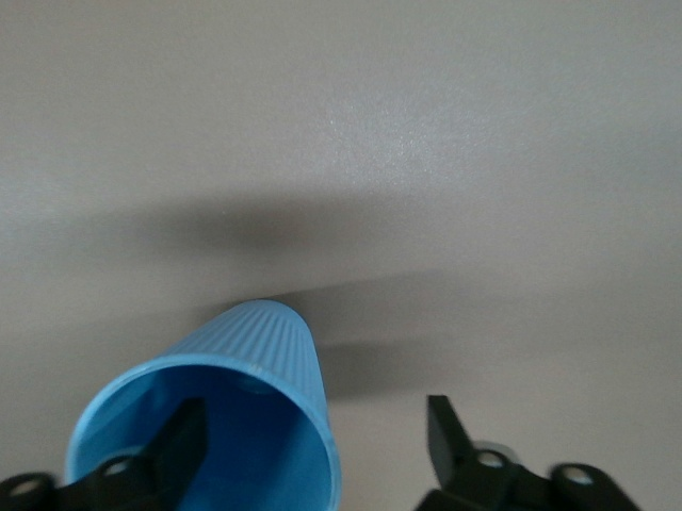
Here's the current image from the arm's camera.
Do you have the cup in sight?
Yes
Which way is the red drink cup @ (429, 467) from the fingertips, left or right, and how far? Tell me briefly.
The camera can't see the red drink cup from here.
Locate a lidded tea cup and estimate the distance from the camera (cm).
I can't spot any lidded tea cup.
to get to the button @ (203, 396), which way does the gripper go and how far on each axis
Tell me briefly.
I'd need a view that shows the button, and this one doesn't.
